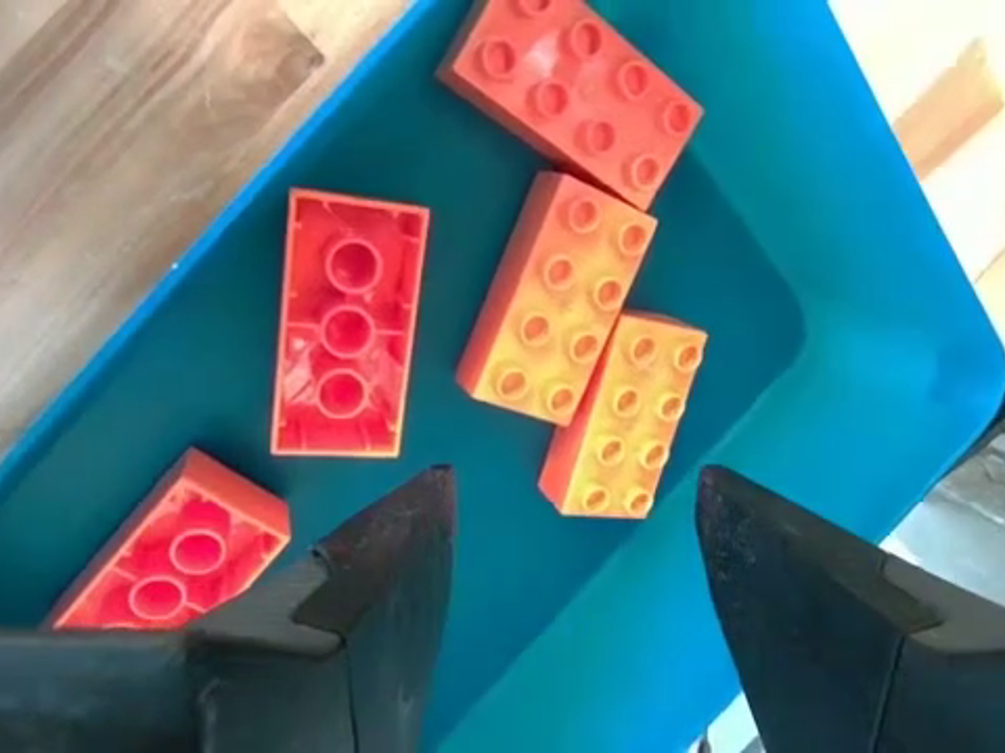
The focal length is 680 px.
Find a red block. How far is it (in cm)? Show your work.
Location: (356, 237)
Edge pixels: (338, 455), (360, 199)
Apparent size = √((360 − 338)² + (455 − 199)²) = 257 px
True size ≈ 6.4 cm
Depth = focal length × true size / apparent size = 680 × 6.4 / 257 = 16.9 cm
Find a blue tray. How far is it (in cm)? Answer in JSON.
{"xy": [802, 262], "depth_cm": 22.4}
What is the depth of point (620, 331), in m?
0.19
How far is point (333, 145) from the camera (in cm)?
17.2
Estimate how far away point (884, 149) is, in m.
0.15
